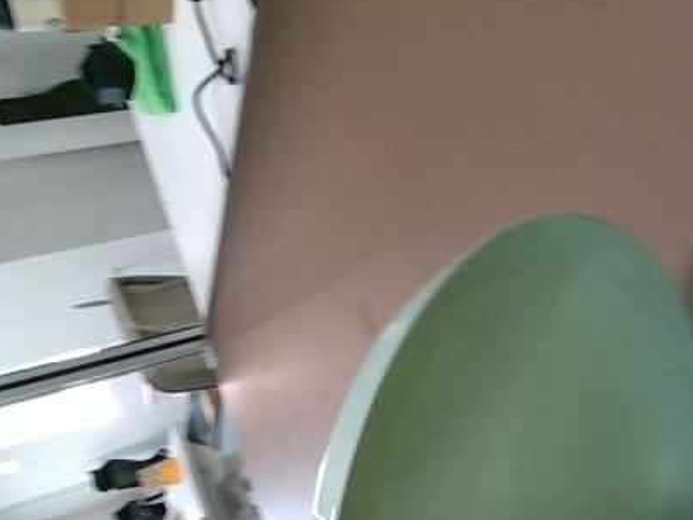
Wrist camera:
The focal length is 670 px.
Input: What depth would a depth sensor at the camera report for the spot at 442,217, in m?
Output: The depth is 0.375 meters.
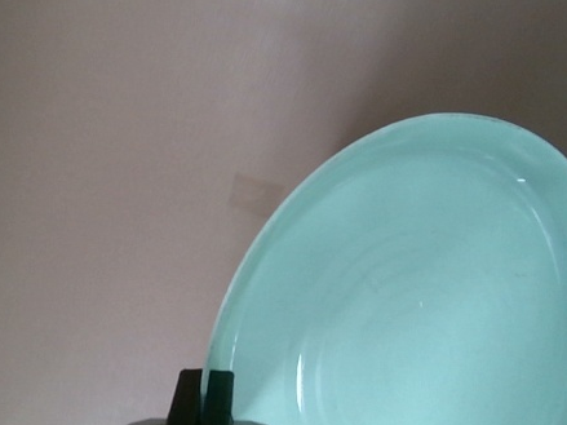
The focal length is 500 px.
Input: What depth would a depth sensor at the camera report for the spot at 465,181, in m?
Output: The depth is 0.175 meters.
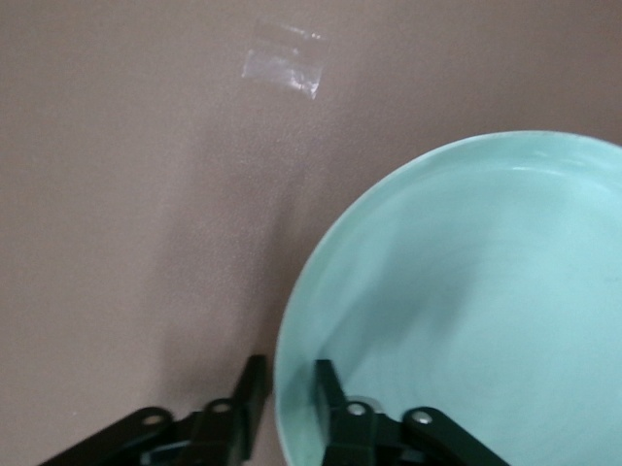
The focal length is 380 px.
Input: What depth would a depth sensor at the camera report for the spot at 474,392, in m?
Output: The depth is 0.153 meters.
